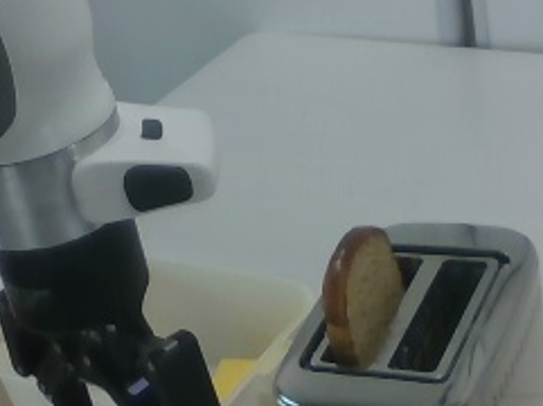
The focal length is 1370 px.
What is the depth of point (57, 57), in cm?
61.7
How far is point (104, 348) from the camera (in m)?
0.71
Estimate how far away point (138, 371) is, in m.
0.72
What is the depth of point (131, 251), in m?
0.69
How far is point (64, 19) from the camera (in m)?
0.61
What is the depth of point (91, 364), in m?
0.71
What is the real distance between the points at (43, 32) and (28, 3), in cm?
1.5
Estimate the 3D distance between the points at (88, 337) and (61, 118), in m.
0.14
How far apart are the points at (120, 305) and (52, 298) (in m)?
0.04
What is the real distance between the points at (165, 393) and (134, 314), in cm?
4.4
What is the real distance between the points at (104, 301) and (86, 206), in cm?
5.8
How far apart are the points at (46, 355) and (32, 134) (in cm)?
16.3
